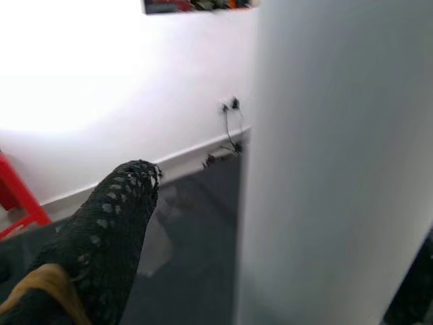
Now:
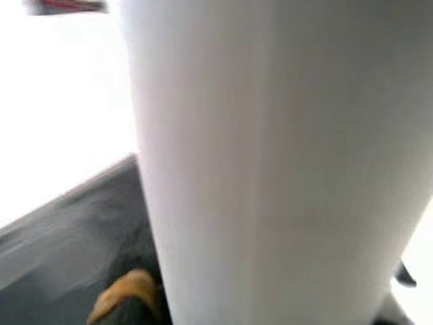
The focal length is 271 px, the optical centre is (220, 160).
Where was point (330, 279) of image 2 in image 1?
out of view
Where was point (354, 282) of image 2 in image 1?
out of view
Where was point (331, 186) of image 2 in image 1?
out of view
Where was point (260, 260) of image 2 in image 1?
out of view
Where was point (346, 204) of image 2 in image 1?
out of view
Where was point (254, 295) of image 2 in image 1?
out of view
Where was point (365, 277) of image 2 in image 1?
out of view
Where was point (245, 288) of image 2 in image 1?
out of view
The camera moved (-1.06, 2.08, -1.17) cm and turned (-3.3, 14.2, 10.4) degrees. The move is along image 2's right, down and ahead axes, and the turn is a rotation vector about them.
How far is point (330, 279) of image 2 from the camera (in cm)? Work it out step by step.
Match in image 1: out of view, so can't triangulate
Depth ~ 6.0 cm
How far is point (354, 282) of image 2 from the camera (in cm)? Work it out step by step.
Match in image 1: out of view, so can't triangulate
Depth ~ 6.1 cm
